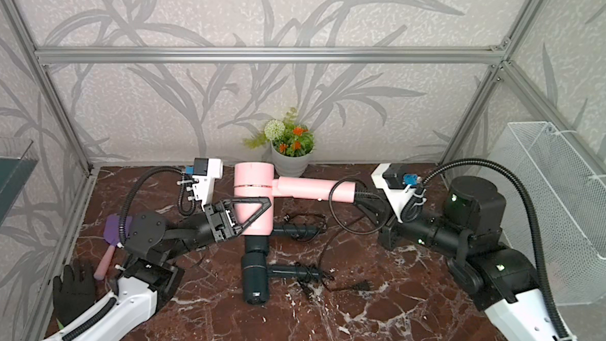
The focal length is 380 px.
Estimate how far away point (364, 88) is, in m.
1.065
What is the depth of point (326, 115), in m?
1.134
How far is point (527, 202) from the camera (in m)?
0.503
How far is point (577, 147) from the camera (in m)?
0.752
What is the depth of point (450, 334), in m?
0.883
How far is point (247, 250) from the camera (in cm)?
98.3
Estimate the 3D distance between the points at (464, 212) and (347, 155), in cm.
76.0
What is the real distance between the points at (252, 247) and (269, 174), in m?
0.389
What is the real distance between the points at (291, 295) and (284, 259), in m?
0.104
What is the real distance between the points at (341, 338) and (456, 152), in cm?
72.0
